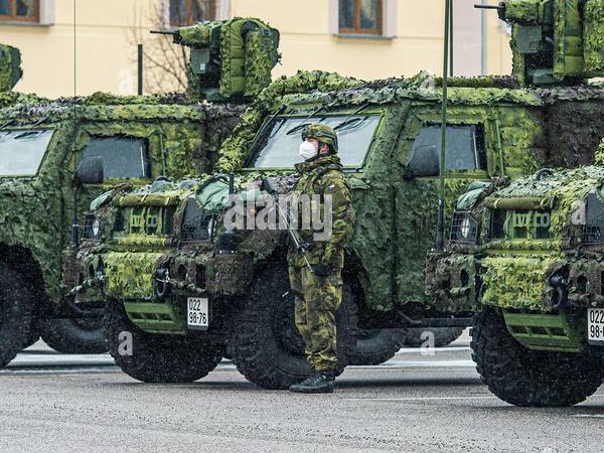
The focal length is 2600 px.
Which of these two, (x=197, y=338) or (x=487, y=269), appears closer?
(x=487, y=269)

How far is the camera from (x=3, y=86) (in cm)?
2571

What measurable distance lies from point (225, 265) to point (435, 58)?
2283 cm

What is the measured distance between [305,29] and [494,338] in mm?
22891

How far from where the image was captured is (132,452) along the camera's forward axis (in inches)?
524

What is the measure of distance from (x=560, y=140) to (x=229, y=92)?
155 inches

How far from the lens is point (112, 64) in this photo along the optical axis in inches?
1517

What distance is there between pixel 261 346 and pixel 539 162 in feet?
9.89

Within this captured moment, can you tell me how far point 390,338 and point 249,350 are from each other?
426 centimetres

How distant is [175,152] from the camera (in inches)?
867

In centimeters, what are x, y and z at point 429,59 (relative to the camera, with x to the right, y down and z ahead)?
(198, -259, 4053)

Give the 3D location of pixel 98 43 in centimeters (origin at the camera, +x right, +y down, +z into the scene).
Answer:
(-302, -270, 3845)

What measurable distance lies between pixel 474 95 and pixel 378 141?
3.76 feet

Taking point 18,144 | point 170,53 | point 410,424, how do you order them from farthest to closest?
point 170,53
point 18,144
point 410,424

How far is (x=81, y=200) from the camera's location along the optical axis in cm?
2144

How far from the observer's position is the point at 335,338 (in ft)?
60.2

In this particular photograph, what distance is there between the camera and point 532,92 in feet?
67.0

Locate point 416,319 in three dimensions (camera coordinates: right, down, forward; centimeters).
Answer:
(84, 69, 1920)

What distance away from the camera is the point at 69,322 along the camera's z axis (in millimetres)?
23706

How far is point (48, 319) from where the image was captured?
72.0 ft

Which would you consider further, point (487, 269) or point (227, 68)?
point (227, 68)

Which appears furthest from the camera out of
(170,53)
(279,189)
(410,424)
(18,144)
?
(170,53)

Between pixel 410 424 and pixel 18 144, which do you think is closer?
pixel 410 424
